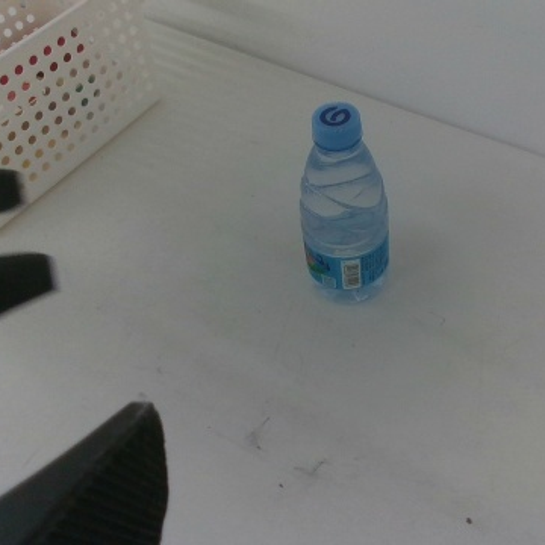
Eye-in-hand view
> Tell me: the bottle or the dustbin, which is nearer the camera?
bottle
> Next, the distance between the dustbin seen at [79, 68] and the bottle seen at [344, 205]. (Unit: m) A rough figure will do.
0.31
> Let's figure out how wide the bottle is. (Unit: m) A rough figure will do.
0.06
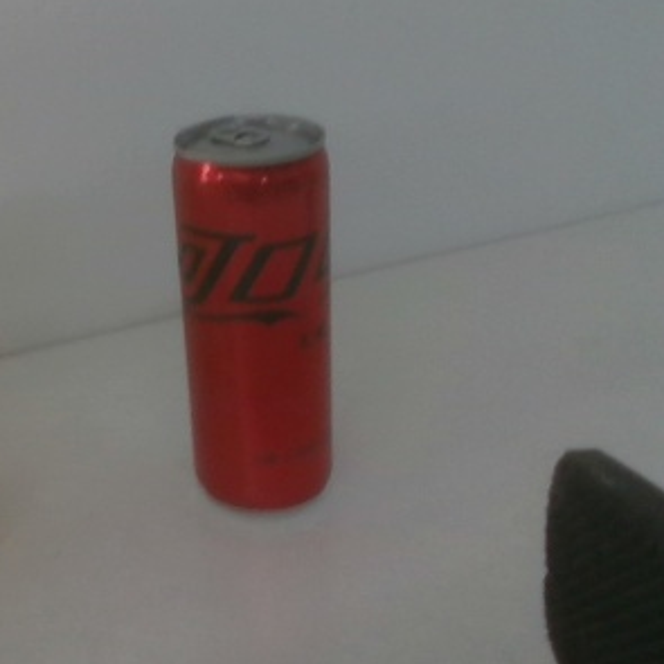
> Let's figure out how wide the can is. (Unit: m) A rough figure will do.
0.05
